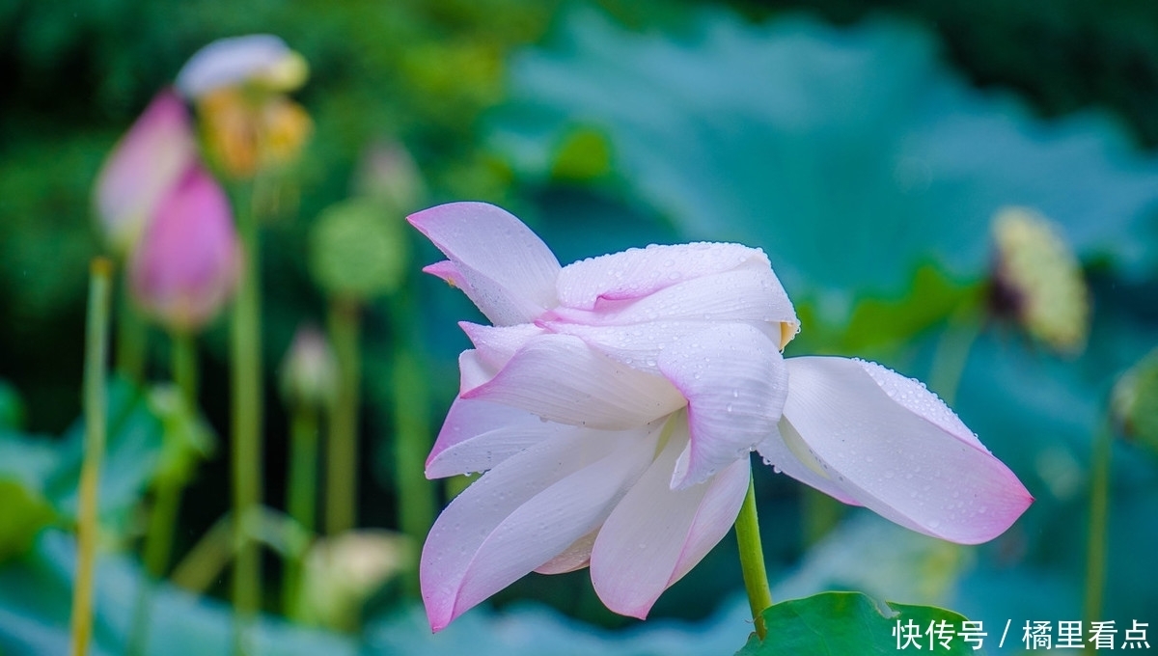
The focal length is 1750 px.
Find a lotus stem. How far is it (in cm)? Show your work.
Position in the image: (300, 492)
Opposite edges: (290, 616), (307, 404)
Size in the image = sqrt((307 - 290)^2 + (616 - 404)^2) = 213 px
True size: about 16.7 cm
Distance = focal length * true size / size in the image = 1750 * 16.7 / 213 = 137.2 cm
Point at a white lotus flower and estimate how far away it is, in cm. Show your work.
Position in the image: (660, 420)
Opposite edges: (461, 396), (1017, 480)
Size in the image = sqrt((1017 - 461)^2 + (480 - 396)^2) = 562 px
True size: about 18.0 cm
Distance = focal length * true size / size in the image = 1750 * 18.0 / 562 = 56.0 cm
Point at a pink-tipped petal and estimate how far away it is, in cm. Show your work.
Position in the image: (899, 451)
Opposite edges: (786, 362), (1008, 524)
Size in the image = sqrt((1008 - 786)^2 + (524 - 362)^2) = 275 px
True size: about 8.8 cm
Distance = focal length * true size / size in the image = 1750 * 8.8 / 275 = 56.0 cm
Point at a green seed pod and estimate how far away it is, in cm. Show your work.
Position in the image: (1040, 280)
Opposite edges: (1006, 207), (1072, 352)
Size in the image = sqrt((1072 - 1006)^2 + (352 - 207)^2) = 159 px
True size: about 8.8 cm
Distance = focal length * true size / size in the image = 1750 * 8.8 / 159 = 96.9 cm
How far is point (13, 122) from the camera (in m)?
1.799
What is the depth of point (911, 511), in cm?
55.3
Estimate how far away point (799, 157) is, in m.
1.468
